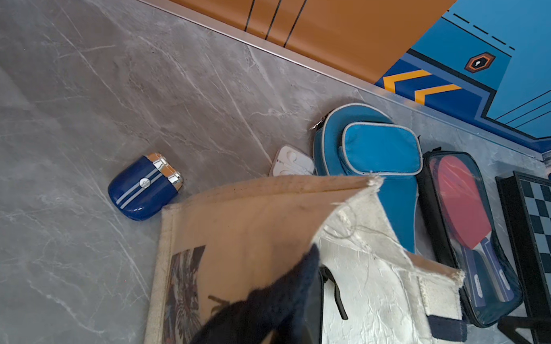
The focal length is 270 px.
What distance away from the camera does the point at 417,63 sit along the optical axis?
0.511m

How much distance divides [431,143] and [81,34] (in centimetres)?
60.5

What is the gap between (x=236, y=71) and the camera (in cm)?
43.4

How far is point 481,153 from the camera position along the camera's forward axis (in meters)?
0.591

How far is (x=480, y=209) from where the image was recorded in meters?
0.488

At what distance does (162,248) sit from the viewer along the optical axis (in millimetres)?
315

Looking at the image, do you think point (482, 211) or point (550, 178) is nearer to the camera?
point (482, 211)

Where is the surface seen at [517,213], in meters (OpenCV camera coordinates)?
(0.507, 0.082, 0.529)

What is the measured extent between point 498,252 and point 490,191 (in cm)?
14.2

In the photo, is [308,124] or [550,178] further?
[550,178]

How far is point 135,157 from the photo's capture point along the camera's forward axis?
1.124 ft

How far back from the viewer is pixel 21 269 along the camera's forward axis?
10.78 inches

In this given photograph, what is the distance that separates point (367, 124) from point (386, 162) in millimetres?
63

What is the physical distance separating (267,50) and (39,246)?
15.43 inches

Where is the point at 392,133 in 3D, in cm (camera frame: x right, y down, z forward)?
(19.1, -5.8, 43.0)

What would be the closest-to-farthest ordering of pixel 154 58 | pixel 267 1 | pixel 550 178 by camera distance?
1. pixel 154 58
2. pixel 267 1
3. pixel 550 178

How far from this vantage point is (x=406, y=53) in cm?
49.5

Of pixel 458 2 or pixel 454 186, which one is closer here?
pixel 458 2

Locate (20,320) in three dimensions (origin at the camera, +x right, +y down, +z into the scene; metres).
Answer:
(-0.236, 0.130, 0.261)

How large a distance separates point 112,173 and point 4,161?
0.095m

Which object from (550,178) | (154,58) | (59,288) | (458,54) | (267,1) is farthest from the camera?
(550,178)

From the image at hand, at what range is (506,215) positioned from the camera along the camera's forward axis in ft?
1.785

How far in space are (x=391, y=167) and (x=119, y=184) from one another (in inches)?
14.42
